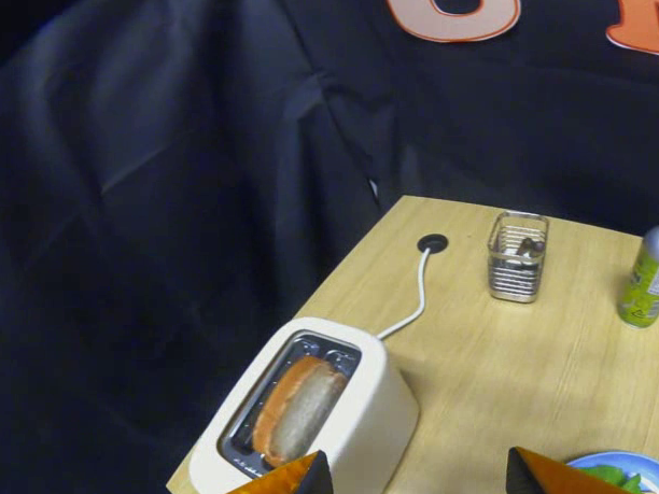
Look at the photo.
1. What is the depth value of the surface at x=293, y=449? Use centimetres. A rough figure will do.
Estimated at 20 centimetres.
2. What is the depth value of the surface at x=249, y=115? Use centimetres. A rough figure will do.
Estimated at 88 centimetres.
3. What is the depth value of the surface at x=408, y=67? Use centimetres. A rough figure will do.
Estimated at 73 centimetres.
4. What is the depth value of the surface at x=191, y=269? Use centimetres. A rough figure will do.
Estimated at 82 centimetres.
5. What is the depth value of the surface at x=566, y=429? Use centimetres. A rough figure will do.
Estimated at 27 centimetres.
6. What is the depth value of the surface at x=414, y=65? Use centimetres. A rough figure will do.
Estimated at 71 centimetres.
